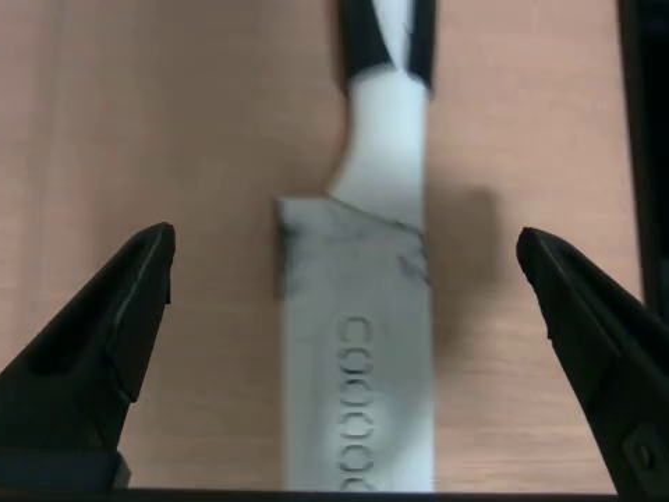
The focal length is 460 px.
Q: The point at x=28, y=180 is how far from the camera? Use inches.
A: Estimated at 5 inches.
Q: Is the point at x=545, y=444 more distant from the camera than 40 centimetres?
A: No.
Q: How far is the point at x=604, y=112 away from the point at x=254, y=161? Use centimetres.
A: I'd say 13 centimetres.
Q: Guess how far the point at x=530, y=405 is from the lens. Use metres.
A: About 0.15 metres.
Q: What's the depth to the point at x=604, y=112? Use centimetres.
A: 17 centimetres or so.
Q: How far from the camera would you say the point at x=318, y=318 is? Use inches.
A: It's about 5 inches away.
